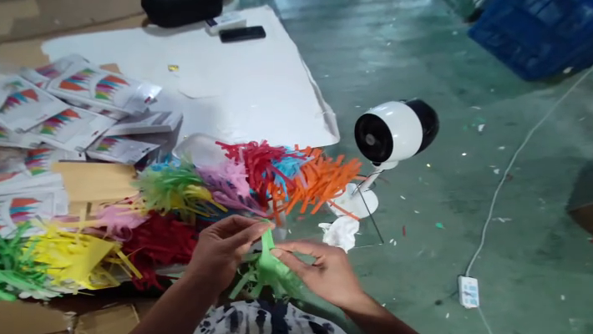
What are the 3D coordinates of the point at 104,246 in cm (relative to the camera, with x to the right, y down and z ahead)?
(-42.8, 22.5, 48.6)

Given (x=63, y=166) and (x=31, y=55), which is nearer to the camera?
(x=63, y=166)

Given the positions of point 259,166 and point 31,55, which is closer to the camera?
point 259,166

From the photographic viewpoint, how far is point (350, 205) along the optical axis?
151.3 cm

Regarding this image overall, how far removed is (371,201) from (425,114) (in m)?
0.787

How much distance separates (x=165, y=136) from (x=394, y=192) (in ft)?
4.865

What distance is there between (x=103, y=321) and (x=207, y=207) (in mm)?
514

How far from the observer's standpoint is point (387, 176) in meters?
1.906

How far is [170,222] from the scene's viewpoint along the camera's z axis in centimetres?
54.8

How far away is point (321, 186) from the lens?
0.689m

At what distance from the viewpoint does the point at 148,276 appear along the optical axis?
0.487 m

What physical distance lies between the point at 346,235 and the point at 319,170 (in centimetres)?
22.9

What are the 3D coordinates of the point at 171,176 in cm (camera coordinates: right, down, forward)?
(-28.2, 2.3, 57.0)

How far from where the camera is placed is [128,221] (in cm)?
52.9

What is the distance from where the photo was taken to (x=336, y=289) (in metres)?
0.289

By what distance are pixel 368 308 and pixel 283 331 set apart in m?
0.174

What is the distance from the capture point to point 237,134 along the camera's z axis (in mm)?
794

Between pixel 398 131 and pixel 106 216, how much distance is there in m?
0.970

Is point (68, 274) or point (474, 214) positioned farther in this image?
point (474, 214)

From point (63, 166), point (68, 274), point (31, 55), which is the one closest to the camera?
point (68, 274)

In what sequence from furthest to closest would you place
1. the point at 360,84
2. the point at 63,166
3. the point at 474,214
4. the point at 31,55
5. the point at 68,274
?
the point at 360,84 > the point at 474,214 > the point at 31,55 > the point at 63,166 > the point at 68,274

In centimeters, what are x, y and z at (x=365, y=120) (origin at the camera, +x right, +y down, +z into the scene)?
(21.8, -18.7, 101.9)

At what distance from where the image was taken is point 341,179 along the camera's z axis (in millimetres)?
708
